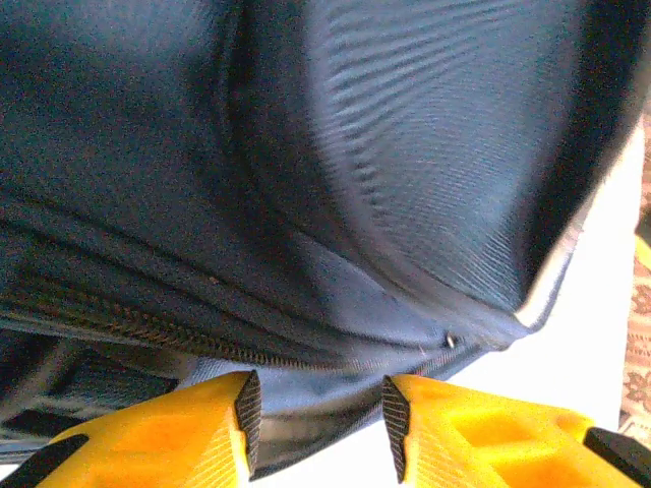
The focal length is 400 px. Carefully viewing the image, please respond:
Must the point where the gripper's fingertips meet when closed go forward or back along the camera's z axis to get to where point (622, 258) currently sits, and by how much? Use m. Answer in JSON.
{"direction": "forward", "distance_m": 0.420}

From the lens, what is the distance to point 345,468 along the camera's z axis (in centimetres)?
22.7

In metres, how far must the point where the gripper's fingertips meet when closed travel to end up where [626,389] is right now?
0.737

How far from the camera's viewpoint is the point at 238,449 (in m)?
0.074

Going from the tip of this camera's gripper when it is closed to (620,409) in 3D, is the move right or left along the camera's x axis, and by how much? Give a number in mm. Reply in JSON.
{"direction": "right", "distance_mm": 465}

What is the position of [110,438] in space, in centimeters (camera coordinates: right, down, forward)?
(-3.5, 3.1, 6.2)

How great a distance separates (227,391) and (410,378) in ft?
0.126

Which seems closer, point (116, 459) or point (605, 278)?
point (116, 459)

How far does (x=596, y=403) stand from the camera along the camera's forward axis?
0.508 m

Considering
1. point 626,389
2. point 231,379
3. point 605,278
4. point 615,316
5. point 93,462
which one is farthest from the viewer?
point 626,389

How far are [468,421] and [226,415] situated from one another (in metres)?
0.042

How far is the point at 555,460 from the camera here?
0.187 feet

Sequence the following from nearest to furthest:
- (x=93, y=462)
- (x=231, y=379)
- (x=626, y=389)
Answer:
1. (x=93, y=462)
2. (x=231, y=379)
3. (x=626, y=389)

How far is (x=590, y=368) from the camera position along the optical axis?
478 mm

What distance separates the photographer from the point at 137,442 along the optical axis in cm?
6.5

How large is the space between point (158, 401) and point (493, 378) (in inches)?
12.36

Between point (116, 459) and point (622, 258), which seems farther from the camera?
point (622, 258)

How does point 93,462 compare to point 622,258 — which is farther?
point 622,258

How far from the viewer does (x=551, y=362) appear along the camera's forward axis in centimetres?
40.2

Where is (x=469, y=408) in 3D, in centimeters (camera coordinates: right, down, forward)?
(2.5, 2.9, 7.0)

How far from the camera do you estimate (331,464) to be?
0.220m

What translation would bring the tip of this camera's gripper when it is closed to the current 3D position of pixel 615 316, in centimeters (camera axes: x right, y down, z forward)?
(38.0, 6.2, 42.9)

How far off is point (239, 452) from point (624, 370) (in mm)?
752

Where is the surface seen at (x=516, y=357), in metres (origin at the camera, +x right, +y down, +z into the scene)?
(0.166, 0.100, 0.349)

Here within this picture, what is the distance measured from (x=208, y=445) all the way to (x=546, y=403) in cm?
44.0

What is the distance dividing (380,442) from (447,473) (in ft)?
0.639

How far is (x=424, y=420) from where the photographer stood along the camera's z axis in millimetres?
71
